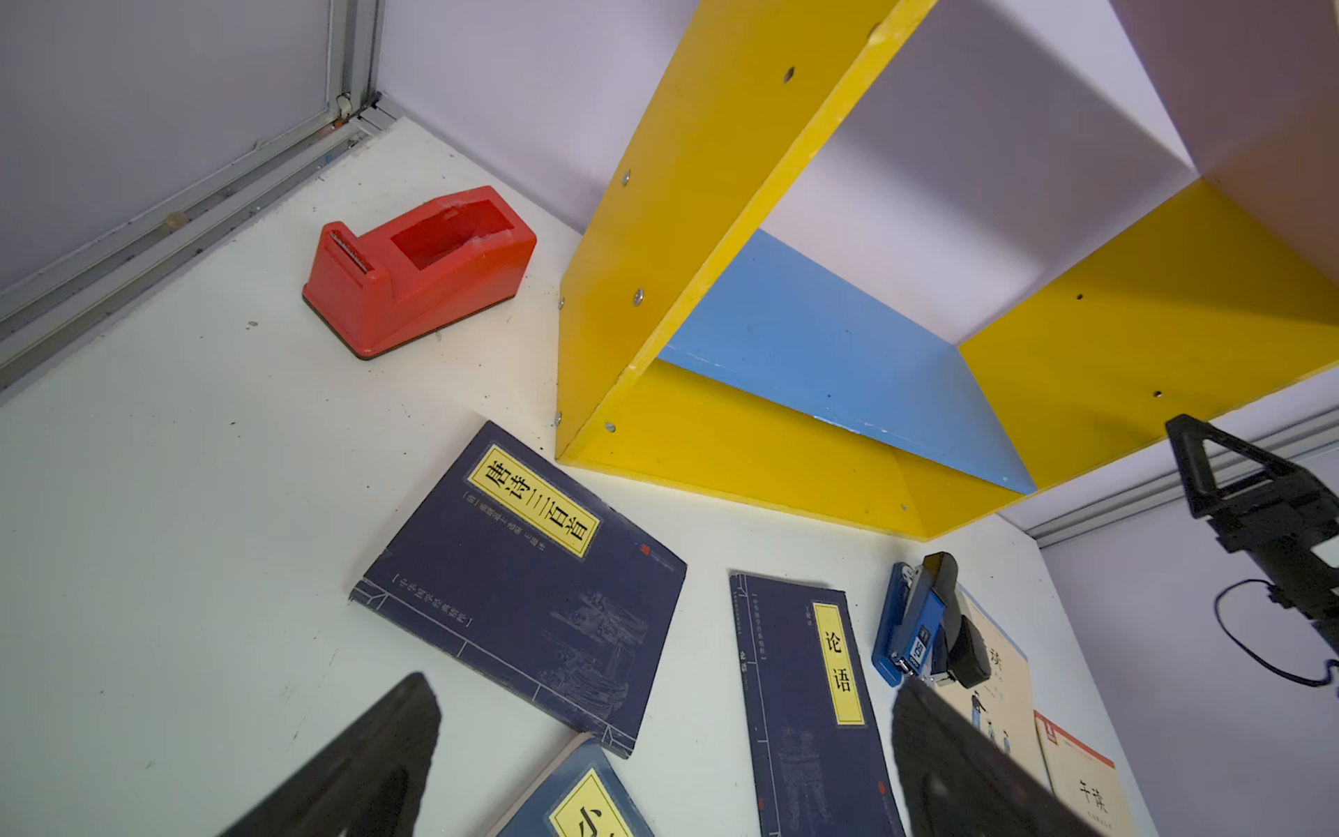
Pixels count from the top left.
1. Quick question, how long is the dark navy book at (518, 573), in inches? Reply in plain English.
It measures roughly 7.5 in.
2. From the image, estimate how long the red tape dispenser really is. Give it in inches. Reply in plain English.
Around 6.3 in, longest side.
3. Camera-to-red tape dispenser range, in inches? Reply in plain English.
It's 12.4 in away.
